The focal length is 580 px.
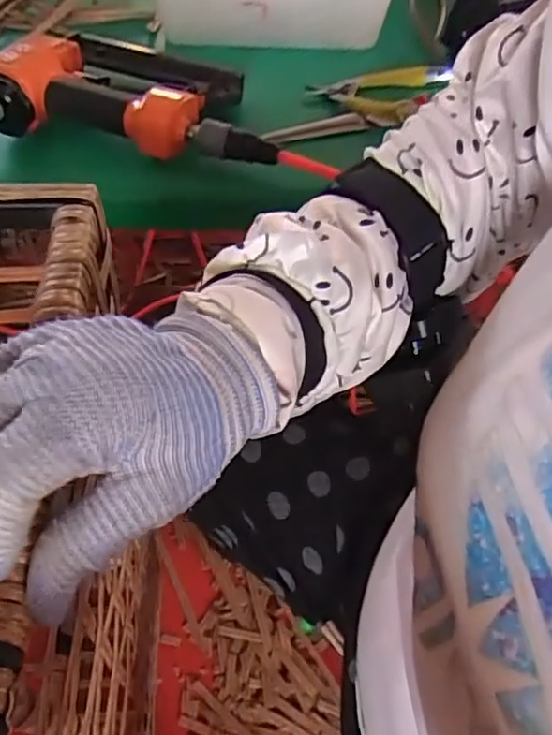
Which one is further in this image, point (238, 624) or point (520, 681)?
point (238, 624)

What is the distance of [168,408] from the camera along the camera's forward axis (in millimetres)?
174

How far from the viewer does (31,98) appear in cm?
56.5

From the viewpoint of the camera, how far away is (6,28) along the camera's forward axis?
2.442ft

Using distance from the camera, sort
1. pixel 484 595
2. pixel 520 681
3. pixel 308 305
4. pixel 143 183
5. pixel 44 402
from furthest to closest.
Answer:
pixel 143 183 → pixel 308 305 → pixel 484 595 → pixel 520 681 → pixel 44 402

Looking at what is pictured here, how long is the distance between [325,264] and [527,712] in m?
0.164

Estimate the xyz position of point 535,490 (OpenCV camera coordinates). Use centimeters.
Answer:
(8.0, 4.1, 19.6)

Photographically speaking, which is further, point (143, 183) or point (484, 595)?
point (143, 183)

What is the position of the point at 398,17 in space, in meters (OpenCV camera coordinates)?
(0.136, -0.415, 0.816)

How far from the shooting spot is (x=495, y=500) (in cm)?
20.6

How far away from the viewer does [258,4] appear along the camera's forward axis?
0.681 m

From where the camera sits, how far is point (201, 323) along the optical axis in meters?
0.221

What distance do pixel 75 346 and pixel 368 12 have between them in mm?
629

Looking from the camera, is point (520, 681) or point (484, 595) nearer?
point (520, 681)

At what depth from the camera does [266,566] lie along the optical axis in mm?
452

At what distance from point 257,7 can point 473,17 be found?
22.0cm

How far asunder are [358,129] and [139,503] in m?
0.534

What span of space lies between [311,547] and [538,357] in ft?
0.920

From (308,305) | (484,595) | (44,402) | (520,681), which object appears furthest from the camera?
(308,305)

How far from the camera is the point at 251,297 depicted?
22.7 cm

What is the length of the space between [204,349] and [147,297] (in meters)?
1.024

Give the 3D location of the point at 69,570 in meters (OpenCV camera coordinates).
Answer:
(-0.066, 0.066, 0.171)

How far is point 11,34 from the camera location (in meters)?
0.746
